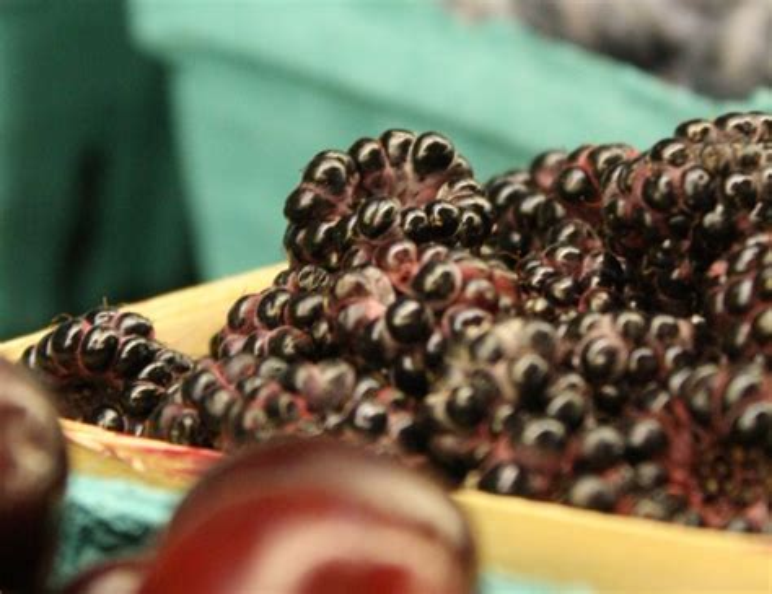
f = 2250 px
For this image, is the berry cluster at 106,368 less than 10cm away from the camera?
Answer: No
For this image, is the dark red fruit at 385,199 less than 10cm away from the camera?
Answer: No
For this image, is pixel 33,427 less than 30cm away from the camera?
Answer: Yes
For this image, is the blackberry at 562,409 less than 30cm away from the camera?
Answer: Yes
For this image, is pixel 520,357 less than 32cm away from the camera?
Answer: Yes
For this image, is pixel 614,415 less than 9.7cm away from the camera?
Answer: No
